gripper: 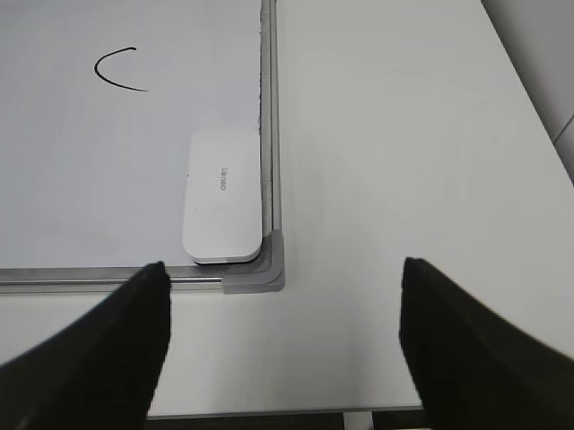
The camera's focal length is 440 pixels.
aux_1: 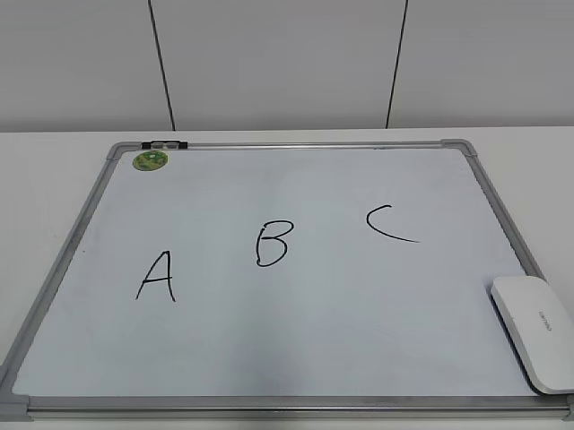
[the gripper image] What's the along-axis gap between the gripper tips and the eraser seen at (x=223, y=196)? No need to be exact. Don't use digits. Twenty-four centimetres
